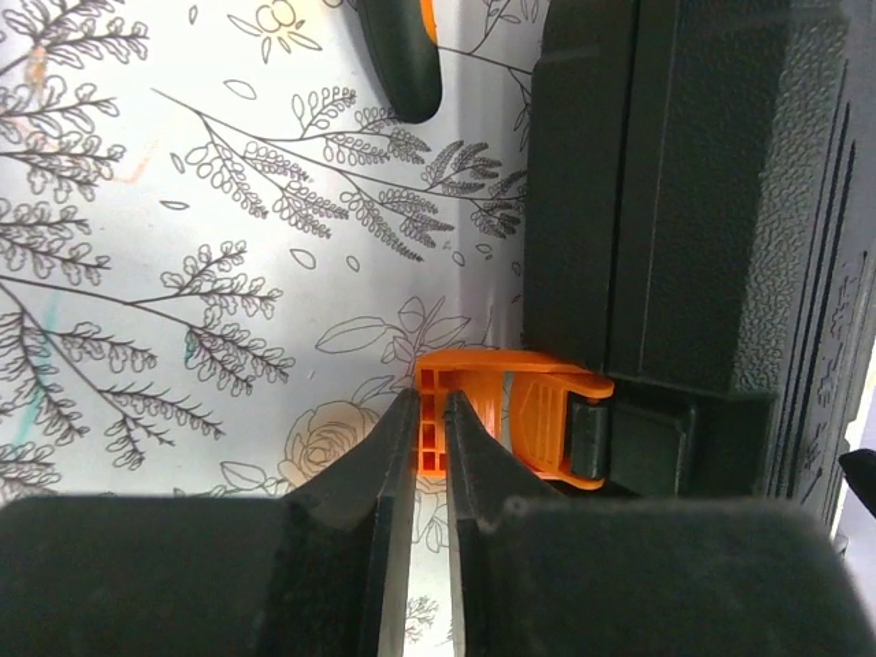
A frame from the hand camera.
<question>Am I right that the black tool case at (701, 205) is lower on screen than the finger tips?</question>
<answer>No.</answer>
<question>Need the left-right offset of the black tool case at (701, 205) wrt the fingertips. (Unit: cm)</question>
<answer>Measured left/right from the fingertips, the black tool case at (701, 205) sits 5.5 cm right.</answer>
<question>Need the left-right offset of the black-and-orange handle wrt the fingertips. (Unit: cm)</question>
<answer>Measured left/right from the fingertips, the black-and-orange handle sits 0.5 cm left.</answer>
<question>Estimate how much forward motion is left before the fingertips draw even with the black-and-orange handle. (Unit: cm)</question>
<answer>The approach depth from the fingertips to the black-and-orange handle is about 4.1 cm.</answer>
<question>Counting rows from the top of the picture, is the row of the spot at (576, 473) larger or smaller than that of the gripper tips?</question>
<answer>The row number is larger for the spot at (576, 473).</answer>
